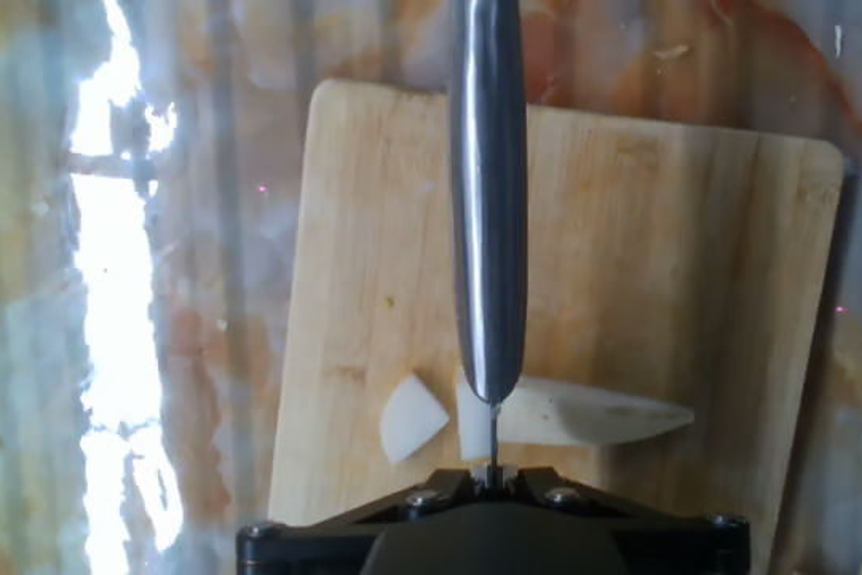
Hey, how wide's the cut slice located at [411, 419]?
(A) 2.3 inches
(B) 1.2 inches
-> (B)
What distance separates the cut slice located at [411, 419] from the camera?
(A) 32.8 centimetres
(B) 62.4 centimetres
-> (A)
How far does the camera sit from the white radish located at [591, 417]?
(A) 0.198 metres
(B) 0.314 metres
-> (B)
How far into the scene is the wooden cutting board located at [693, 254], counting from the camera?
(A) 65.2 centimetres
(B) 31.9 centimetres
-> (B)
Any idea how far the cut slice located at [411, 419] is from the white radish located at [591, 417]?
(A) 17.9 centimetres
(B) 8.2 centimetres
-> (B)
